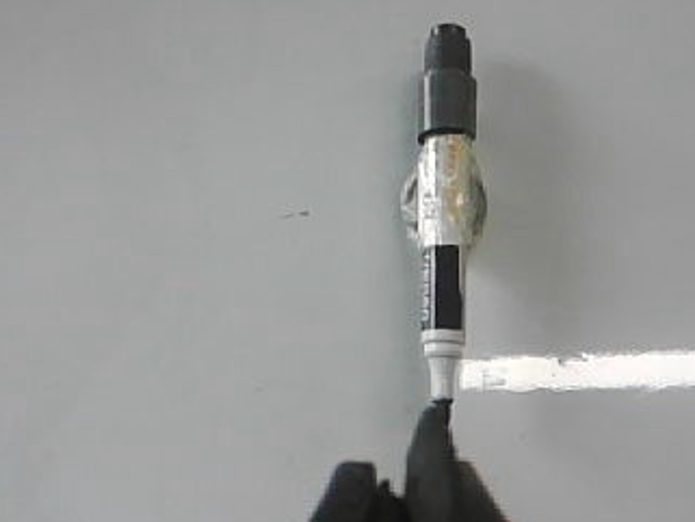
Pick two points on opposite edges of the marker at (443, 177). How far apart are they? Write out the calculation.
Real span ≈ 12.9 cm
Edge pixels: (443, 24), (443, 403)
Span in the image = 403 - 24 = 379 px
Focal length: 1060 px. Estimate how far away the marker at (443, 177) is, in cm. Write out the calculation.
Distance = focal length * real span / span in the image = 1060 * 12.9 / 379 = 36.1 cm
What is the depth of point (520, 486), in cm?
35.3
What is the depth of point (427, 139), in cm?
35.7
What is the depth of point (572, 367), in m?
0.36
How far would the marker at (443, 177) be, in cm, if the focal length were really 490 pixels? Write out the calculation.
Distance = focal length * real span / span in the image = 490 * 12.9 / 379 = 16.7 cm
